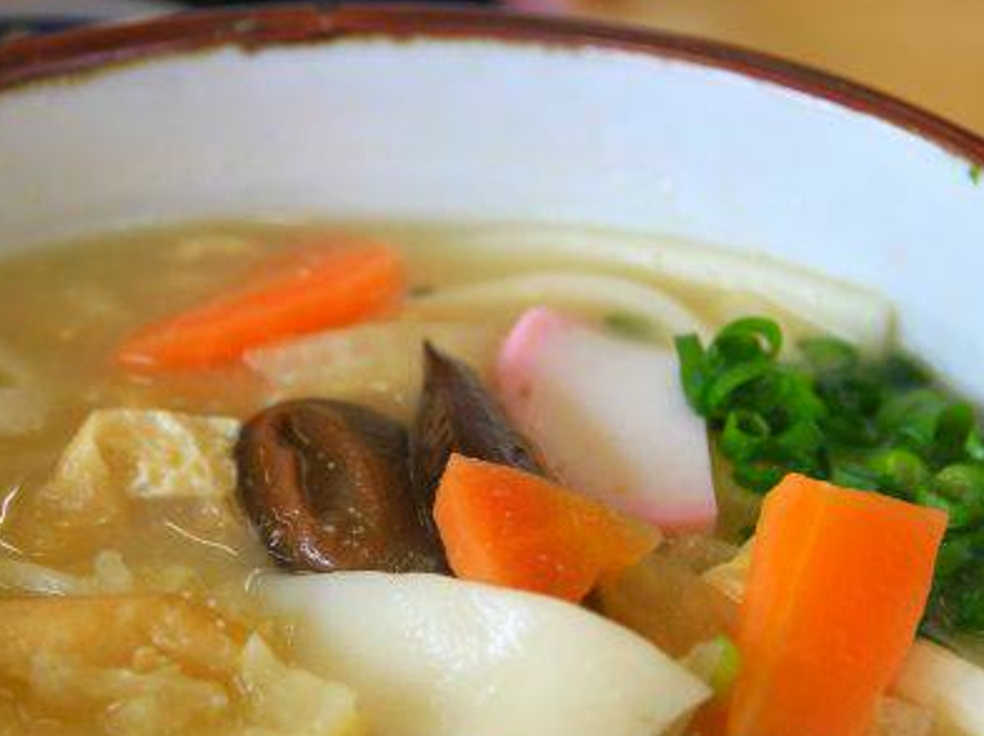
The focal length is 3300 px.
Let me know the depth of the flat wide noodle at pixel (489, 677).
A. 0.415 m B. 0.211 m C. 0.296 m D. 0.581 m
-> C
